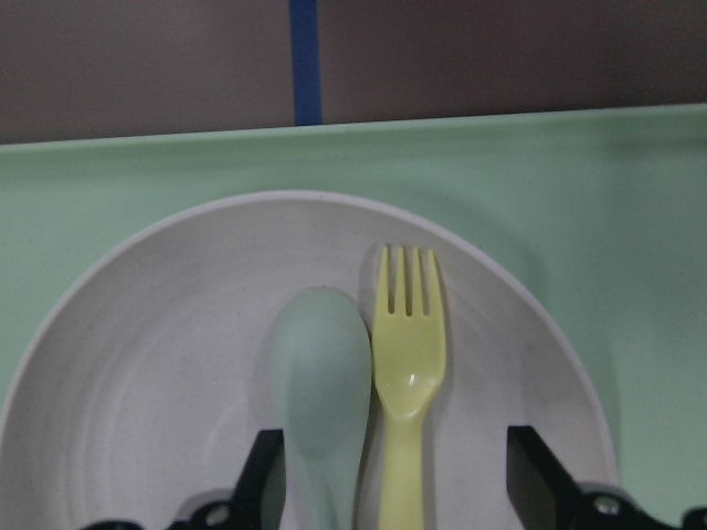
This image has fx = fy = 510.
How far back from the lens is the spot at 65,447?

Estimated at 7.1 in.

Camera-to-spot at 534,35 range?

7.3 in.

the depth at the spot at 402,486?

Roughly 6.8 in.

